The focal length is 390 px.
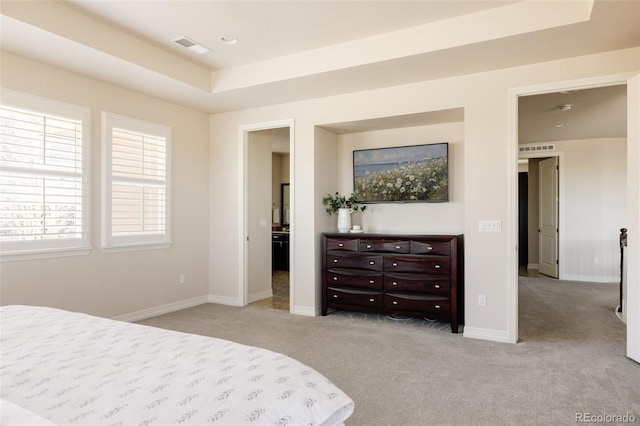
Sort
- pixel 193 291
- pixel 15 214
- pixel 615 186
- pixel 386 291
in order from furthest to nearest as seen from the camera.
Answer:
1. pixel 615 186
2. pixel 193 291
3. pixel 386 291
4. pixel 15 214

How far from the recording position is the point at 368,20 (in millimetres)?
3299

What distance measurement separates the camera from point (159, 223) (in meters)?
4.72

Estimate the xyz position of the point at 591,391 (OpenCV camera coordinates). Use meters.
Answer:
(1.84, 1.21, 2.63)

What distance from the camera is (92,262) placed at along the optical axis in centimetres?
399

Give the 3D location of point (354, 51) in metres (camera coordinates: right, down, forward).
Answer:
(0.33, -1.53, 3.68)

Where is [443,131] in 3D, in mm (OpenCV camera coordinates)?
(1485, -980, 4656)

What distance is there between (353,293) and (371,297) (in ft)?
0.73

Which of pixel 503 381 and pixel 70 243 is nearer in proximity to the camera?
pixel 503 381

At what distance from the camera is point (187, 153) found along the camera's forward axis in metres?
5.11

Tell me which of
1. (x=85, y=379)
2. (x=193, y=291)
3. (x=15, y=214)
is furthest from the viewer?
(x=193, y=291)

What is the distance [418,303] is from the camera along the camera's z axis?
13.5ft

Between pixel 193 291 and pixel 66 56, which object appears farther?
pixel 193 291

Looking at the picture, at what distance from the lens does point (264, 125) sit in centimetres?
501

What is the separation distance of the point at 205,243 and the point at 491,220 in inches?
144

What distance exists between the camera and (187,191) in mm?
5113

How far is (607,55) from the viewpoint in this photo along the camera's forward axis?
10.9 ft

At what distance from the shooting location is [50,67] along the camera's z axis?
3645mm

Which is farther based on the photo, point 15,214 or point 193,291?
point 193,291

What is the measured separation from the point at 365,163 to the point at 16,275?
3.80 metres

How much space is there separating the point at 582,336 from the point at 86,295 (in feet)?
16.3

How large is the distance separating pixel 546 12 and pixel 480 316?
2.69 meters

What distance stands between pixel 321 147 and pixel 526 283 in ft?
15.3
